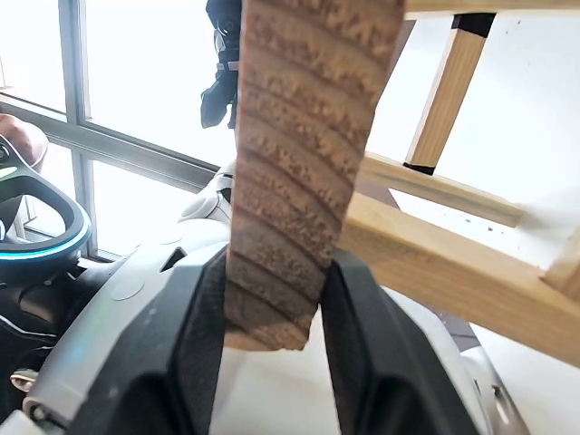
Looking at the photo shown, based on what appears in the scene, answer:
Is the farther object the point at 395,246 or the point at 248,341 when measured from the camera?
the point at 395,246

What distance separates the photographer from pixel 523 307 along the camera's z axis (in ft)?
0.388

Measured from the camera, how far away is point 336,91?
0.215 ft

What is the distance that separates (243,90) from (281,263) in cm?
4.6

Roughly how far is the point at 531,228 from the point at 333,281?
0.254 meters

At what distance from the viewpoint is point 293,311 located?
0.087m

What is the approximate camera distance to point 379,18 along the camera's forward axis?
0.060 m

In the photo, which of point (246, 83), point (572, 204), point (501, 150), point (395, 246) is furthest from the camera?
point (501, 150)

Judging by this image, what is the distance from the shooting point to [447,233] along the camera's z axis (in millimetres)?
137

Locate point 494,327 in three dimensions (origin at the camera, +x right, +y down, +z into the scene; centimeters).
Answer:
(9.6, 4.3, 12.5)

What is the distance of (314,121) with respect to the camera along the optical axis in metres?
0.068

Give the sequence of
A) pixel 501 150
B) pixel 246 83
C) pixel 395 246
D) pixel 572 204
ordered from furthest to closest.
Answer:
pixel 501 150, pixel 572 204, pixel 395 246, pixel 246 83

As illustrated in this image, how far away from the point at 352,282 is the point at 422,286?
6.6cm

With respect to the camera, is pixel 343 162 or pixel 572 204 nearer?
pixel 343 162

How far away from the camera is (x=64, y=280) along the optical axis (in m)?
0.235

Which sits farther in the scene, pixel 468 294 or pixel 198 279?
pixel 468 294

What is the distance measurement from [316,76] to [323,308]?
2.50 inches

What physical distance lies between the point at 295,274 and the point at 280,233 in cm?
1.4

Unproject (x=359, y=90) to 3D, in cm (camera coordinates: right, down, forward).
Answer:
(1.8, -3.4, 6.5)

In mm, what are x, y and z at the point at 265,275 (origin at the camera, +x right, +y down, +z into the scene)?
(-5, 13, 83)

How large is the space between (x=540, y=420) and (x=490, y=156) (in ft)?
0.825

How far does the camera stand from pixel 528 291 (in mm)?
116

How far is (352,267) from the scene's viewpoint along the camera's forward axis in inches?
3.00
